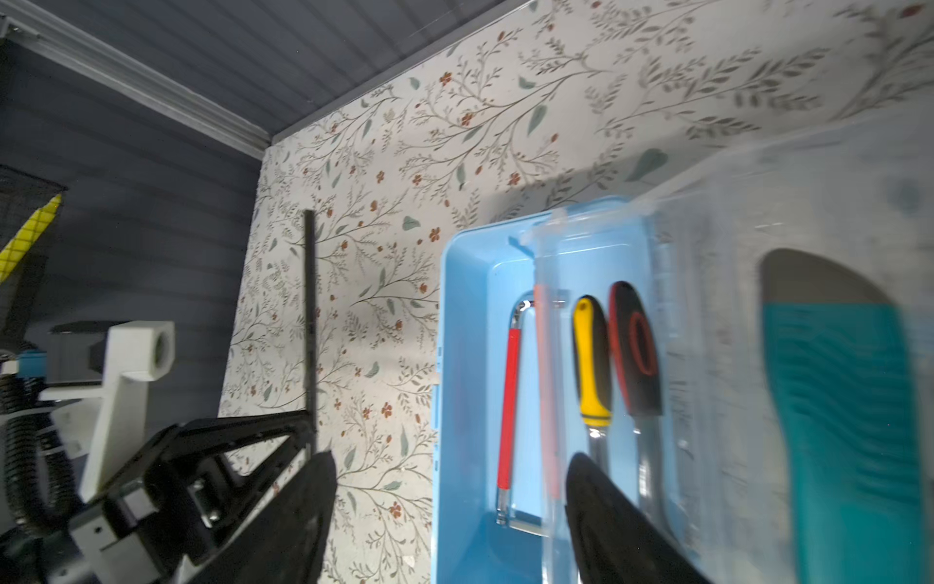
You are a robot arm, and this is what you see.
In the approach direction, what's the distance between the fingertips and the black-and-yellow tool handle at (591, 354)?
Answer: 8.2 cm forward.
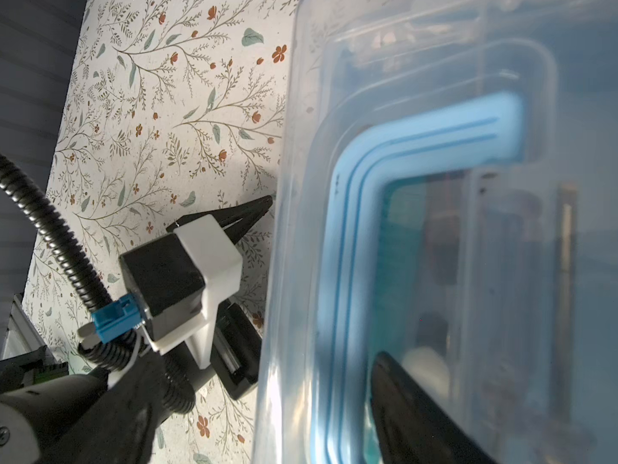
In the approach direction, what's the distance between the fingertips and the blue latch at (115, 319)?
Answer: 2.6 cm forward.
